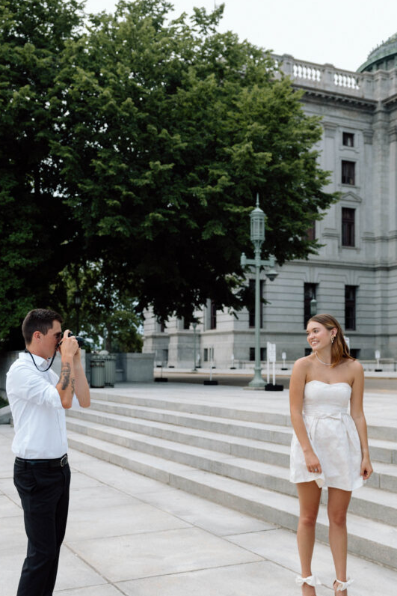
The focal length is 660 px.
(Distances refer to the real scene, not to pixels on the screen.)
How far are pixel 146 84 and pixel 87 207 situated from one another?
4591 millimetres

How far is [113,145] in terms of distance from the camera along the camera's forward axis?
72.1 feet

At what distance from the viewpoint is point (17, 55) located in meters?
21.6

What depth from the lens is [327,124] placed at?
157 feet

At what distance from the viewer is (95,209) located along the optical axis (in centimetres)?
2116

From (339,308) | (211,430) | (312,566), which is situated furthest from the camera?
(339,308)

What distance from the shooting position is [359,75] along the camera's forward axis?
163ft

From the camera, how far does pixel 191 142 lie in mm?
22289

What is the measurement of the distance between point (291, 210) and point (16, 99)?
991 cm

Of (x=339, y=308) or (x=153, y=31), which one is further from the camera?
(x=339, y=308)

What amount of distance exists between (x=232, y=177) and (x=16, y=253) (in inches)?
297

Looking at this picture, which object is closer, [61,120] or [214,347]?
[61,120]

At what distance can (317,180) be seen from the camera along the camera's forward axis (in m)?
24.9

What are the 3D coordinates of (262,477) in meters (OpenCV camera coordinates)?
(0.75, 2.12, 7.74)

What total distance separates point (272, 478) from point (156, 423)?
5.20 meters

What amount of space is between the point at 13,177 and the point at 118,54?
5.40 meters

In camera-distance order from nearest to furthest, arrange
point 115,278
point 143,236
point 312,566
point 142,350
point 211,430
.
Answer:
1. point 312,566
2. point 211,430
3. point 143,236
4. point 115,278
5. point 142,350

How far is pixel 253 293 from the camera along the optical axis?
1101 inches

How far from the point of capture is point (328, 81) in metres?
48.1

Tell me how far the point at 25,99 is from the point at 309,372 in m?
18.4

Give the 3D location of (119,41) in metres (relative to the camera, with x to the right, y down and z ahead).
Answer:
(-2.65, -8.63, 22.74)

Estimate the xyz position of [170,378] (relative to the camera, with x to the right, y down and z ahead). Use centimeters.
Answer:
(-131, 371, 3038)
